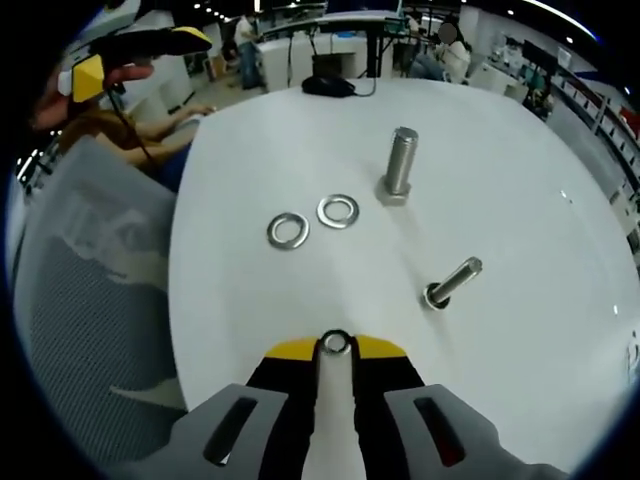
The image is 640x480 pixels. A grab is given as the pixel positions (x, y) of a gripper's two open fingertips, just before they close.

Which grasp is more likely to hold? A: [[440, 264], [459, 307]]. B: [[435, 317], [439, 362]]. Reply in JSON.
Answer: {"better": "A", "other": "misses"}

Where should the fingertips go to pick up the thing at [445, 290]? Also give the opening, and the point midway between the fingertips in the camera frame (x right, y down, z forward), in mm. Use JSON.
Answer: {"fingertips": [[436, 265], [464, 305]], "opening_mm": 31, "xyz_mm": [73, 25, 109]}

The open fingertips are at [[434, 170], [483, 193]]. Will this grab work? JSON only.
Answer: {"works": false, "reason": "misses"}

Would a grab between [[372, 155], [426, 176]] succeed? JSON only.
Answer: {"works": true}

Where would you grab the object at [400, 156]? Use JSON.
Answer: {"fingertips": [[376, 148], [426, 181]]}

